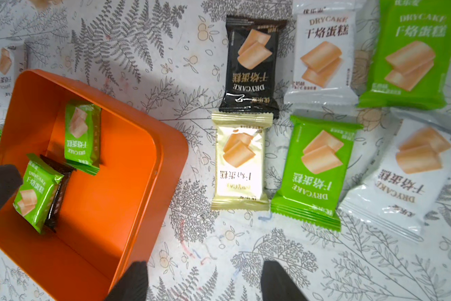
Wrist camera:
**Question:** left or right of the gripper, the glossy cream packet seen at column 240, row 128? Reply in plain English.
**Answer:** The lateral correction needed for the glossy cream packet seen at column 240, row 128 is to the right.

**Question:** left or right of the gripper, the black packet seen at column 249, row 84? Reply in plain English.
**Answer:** The lateral correction needed for the black packet seen at column 249, row 84 is to the right.

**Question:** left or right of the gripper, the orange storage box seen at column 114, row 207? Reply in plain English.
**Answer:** The lateral correction needed for the orange storage box seen at column 114, row 207 is to the left.

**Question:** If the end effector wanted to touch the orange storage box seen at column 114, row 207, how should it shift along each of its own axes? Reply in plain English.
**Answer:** Using the gripper's own axes, the move from the fingertips to the orange storage box seen at column 114, row 207 is 10.6 cm to the left, 9.5 cm down and 14.6 cm forward.

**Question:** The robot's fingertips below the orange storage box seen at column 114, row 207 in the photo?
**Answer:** Yes.

